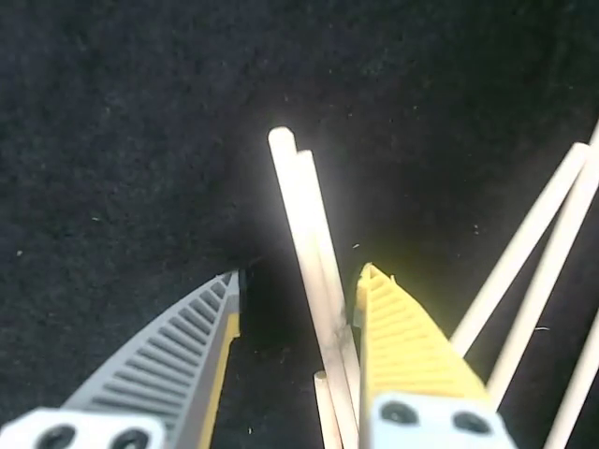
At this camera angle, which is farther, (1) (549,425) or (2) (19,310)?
(1) (549,425)

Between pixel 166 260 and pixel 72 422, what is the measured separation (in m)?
0.05

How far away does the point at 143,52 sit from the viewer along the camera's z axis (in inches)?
3.85

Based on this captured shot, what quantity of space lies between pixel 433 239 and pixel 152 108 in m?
0.08

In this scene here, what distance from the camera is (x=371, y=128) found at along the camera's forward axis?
10.8 centimetres

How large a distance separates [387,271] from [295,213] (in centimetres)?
3.4

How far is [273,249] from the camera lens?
0.12 meters

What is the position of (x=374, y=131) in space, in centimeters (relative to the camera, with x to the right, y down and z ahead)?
(2.2, -2.2, 10.8)

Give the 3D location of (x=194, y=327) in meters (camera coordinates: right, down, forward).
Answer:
(-0.022, 0.025, 0.097)

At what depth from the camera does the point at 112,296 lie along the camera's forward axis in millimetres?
117

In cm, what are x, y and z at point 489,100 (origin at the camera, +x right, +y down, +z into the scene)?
(5.0, -3.0, 10.8)

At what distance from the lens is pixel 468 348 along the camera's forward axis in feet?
0.43

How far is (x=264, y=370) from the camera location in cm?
12.9

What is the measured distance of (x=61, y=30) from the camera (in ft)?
0.31

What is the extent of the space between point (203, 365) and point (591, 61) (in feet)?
0.39

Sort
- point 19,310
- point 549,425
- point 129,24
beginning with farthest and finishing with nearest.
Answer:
point 549,425
point 19,310
point 129,24

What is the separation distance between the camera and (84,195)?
10.7 centimetres

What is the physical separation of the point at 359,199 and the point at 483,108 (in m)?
0.04

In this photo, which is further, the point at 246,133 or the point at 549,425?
the point at 549,425

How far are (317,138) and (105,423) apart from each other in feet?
0.25

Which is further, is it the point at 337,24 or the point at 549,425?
the point at 549,425

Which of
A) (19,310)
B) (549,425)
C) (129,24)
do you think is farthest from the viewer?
(549,425)

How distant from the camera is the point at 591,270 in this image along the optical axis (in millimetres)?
128
